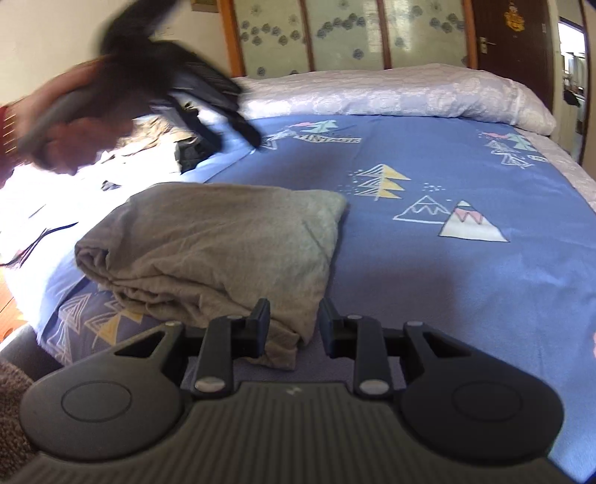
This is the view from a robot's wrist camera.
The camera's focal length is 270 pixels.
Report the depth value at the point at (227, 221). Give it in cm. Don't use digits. twenty-nine centimetres
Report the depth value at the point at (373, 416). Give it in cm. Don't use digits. five centimetres
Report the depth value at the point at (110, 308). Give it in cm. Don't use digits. twenty-five centimetres
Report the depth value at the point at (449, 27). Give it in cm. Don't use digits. one hundred forty centimetres
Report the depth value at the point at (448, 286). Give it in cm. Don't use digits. twenty-two centimetres
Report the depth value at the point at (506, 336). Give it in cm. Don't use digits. sixteen centimetres
